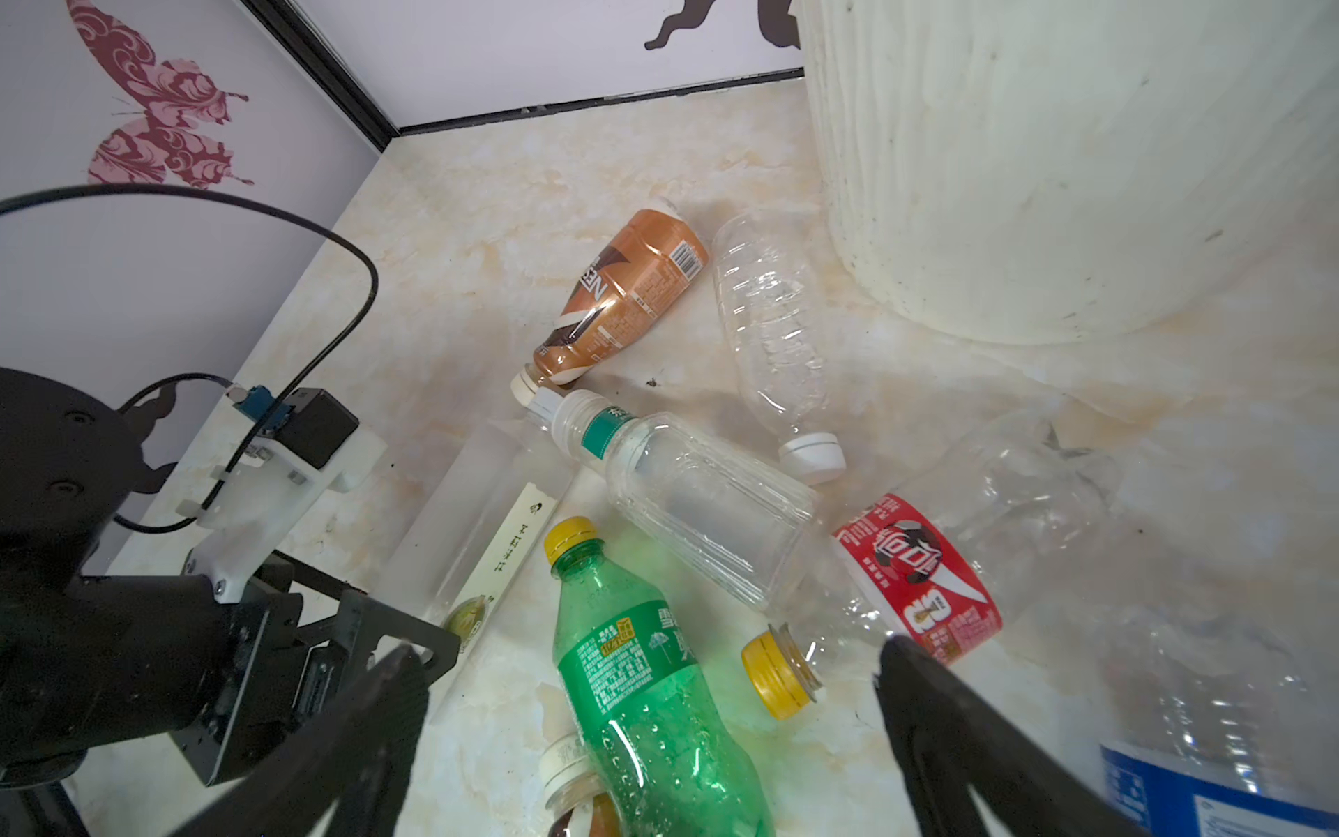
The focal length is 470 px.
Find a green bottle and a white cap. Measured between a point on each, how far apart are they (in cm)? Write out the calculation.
Green bottle: pixel (676, 771), depth ≈ 18.2 cm
White cap: pixel (811, 455), depth ≈ 23.9 cm
Gap in the image plane ≈ 13.0 cm
Depth gap = 23.9 − 18.2 = 5.7 cm
Distance = √(gap in the image plane² + depth gap²) = √(13.0² + 5.7²) = 14.2 cm
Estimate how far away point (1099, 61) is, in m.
0.130
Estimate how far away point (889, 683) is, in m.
0.092
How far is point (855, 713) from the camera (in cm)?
21.3
